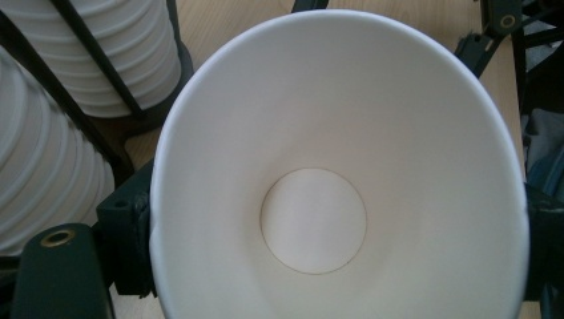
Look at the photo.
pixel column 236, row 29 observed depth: 26.7 centimetres.
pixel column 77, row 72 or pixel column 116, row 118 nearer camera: Pixel column 77, row 72.
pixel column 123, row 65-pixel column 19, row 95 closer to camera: Pixel column 19, row 95.
